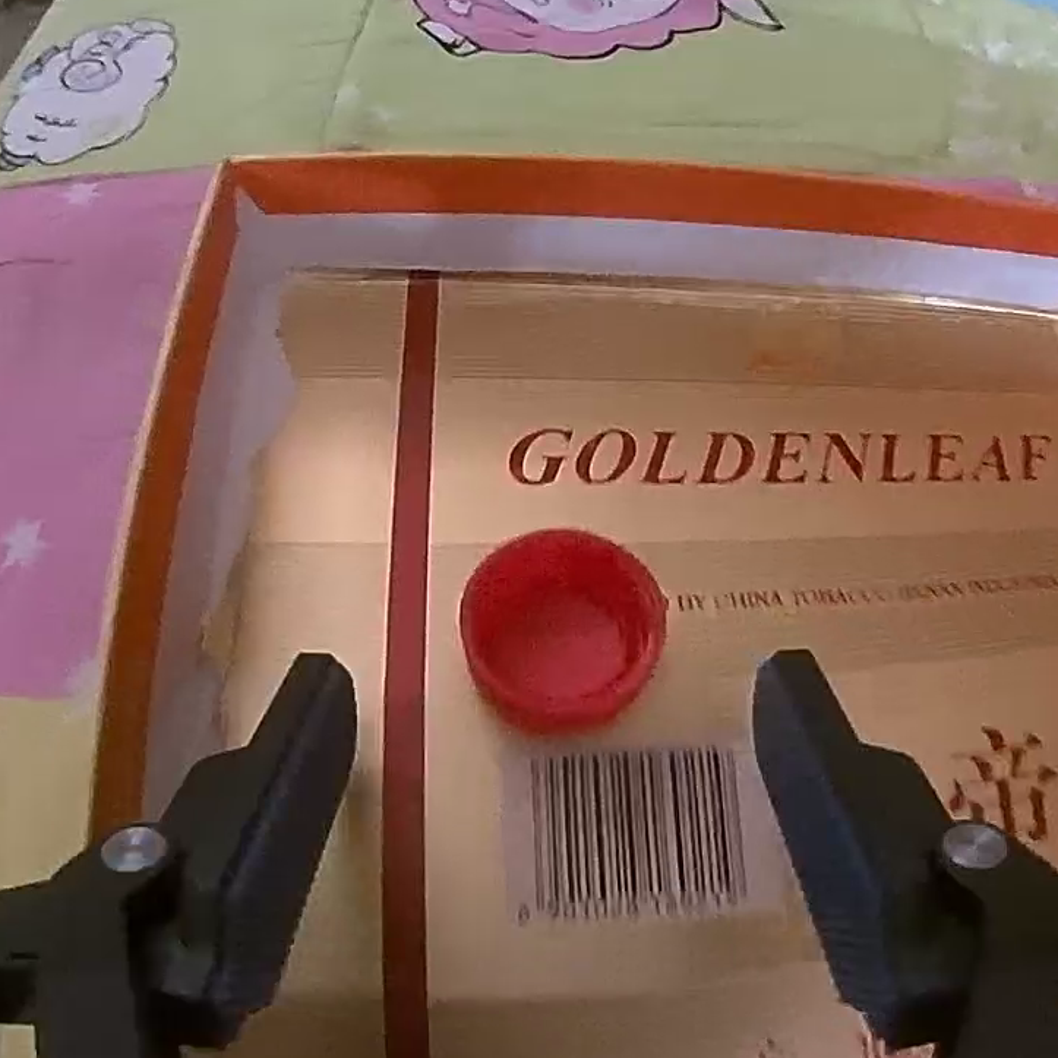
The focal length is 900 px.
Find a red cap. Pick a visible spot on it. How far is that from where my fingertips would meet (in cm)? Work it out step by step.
Where the fingertips would meet: at (559, 673), depth ≈ 13.1 cm
Red cap: at (565, 621), depth ≈ 14.0 cm
Forward = object depth − fingertip depth = 14.0 − 13.1 = 0.9 cm
Right of the fingertips ≈ 0.1 cm
Down from the fingertips ≈ -0.6 cm
Straight-line distance = √(forward² + right² + down²) = √(0.9² + 0.1² + (-0.6)²) = 1.1 cm
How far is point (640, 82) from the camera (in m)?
0.233
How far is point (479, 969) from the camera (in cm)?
11.3
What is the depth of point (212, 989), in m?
0.062
